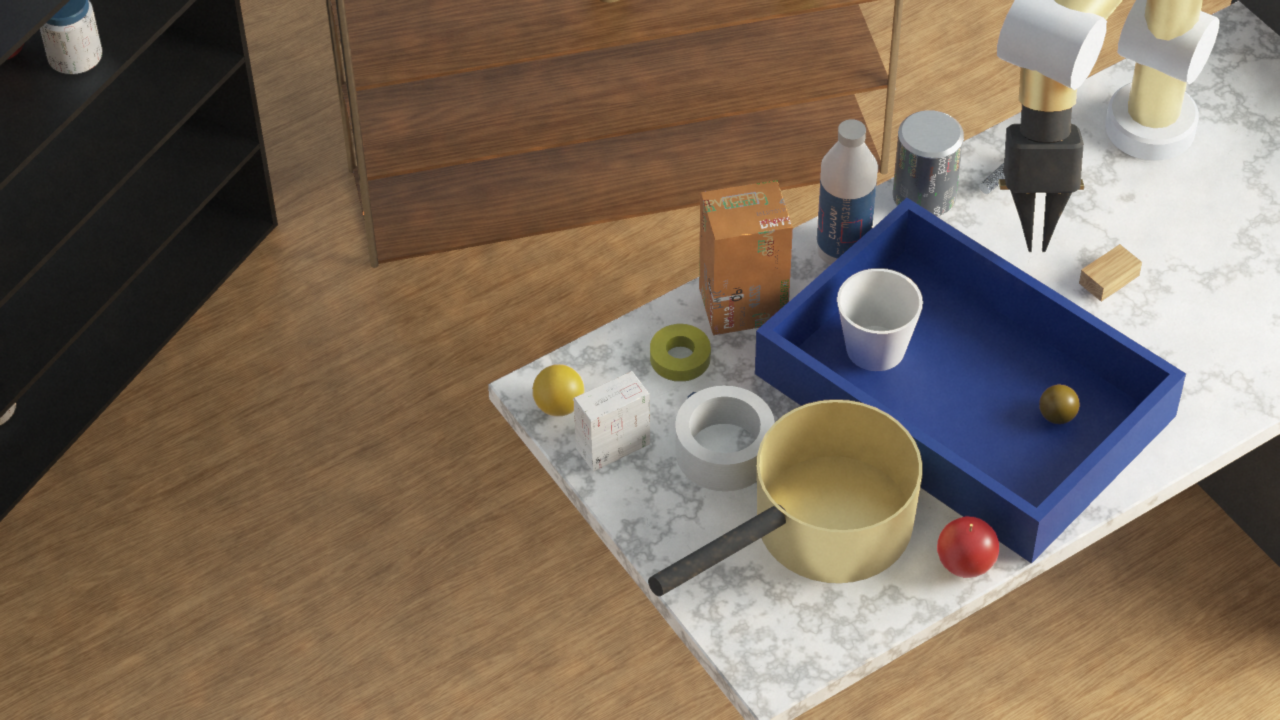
The depth of the ball located at 1059,404 is 290 cm.
The depth of the box located at 612,421 is 285 cm.
The depth of pixel 1154,517 is 392 cm.
The depth of pixel 60,449 is 400 cm.
